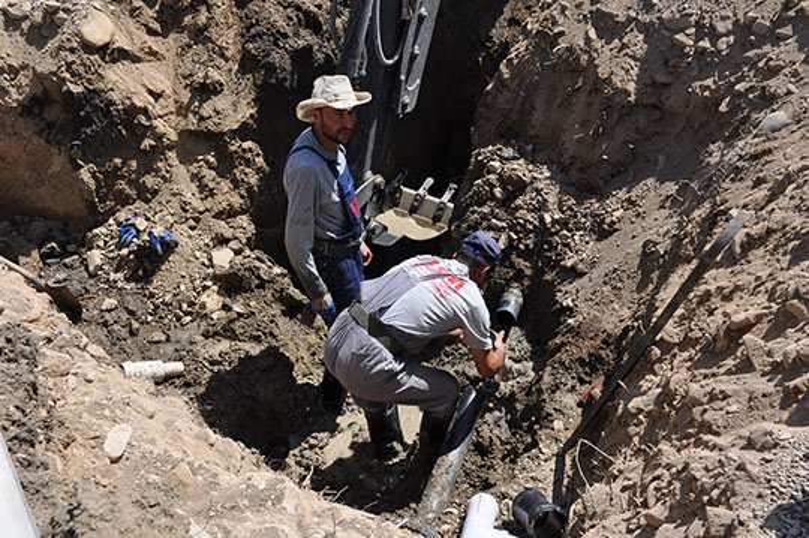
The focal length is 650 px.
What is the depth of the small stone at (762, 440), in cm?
235.6
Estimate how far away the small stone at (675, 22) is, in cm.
428.9
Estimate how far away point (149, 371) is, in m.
3.81
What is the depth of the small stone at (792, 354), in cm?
250.8
